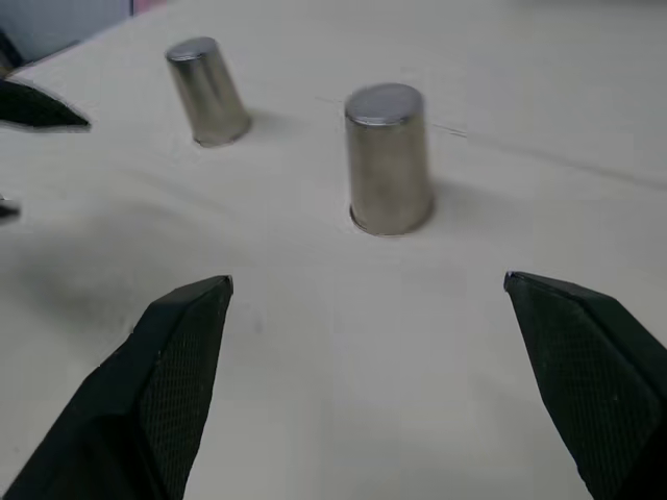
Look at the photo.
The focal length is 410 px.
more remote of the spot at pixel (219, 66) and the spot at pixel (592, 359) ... The spot at pixel (219, 66).
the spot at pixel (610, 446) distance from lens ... 2.6 in.
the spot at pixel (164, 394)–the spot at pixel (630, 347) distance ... 2.9 in.
